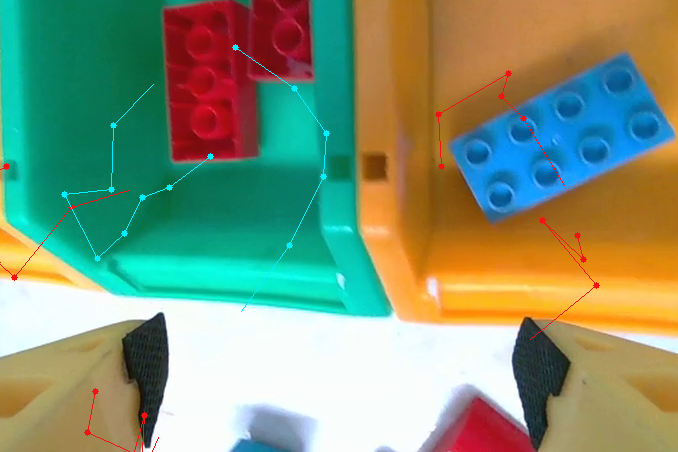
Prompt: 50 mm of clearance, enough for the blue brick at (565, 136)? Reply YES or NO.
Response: YES.

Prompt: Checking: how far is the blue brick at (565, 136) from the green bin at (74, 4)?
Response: 177 mm.

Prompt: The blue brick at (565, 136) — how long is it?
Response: 64 mm.

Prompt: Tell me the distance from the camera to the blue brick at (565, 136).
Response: 159 mm.

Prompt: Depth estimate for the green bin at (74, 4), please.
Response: 177 mm.

